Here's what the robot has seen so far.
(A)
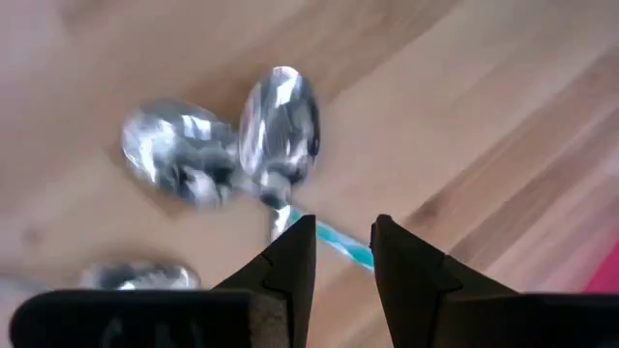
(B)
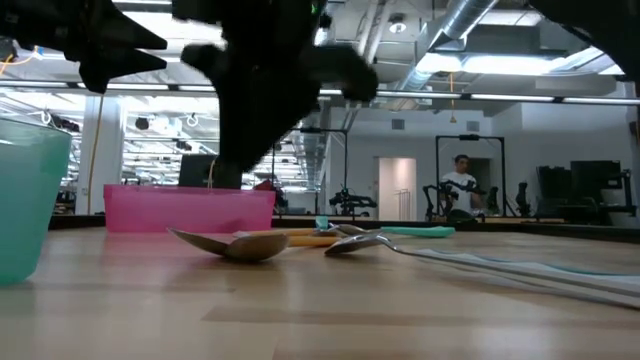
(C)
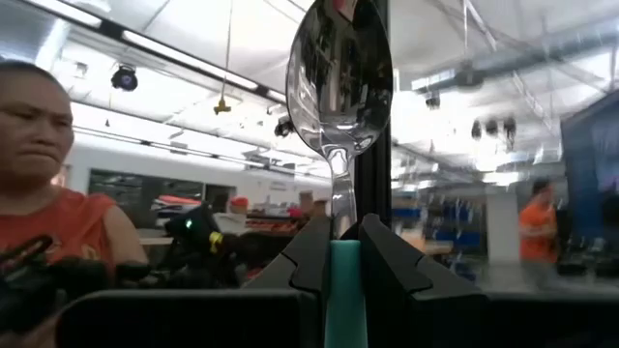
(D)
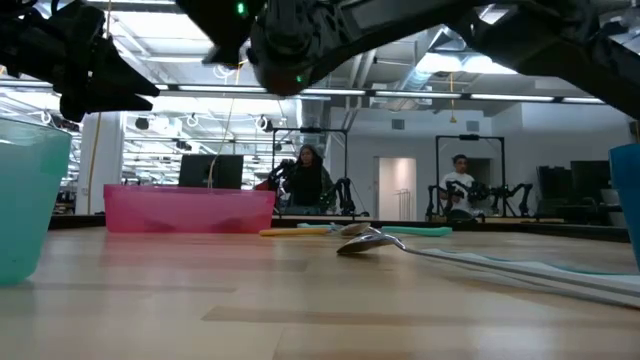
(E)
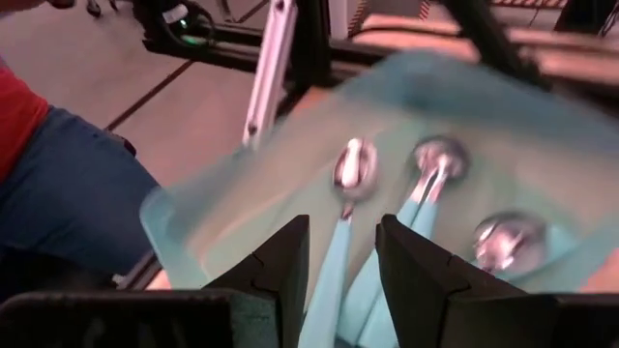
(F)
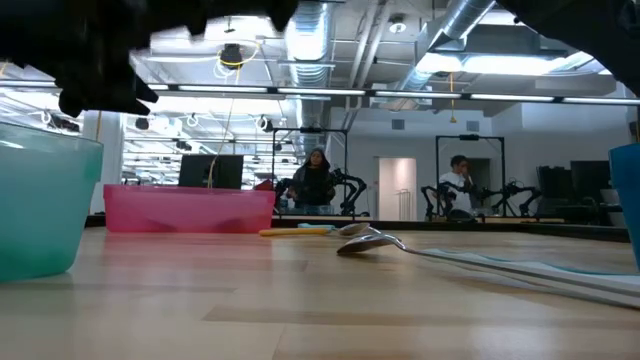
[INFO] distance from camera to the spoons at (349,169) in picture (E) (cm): 26
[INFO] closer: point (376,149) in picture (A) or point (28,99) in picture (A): point (28,99) in picture (A)
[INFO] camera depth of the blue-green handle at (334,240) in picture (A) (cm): 19
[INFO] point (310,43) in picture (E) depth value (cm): 32
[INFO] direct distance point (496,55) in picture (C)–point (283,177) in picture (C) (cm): 300
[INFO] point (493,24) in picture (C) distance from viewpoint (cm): 285
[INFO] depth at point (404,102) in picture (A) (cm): 18
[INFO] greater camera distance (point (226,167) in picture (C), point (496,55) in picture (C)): point (226,167) in picture (C)
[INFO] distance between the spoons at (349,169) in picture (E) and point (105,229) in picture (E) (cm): 47
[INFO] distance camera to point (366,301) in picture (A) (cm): 20
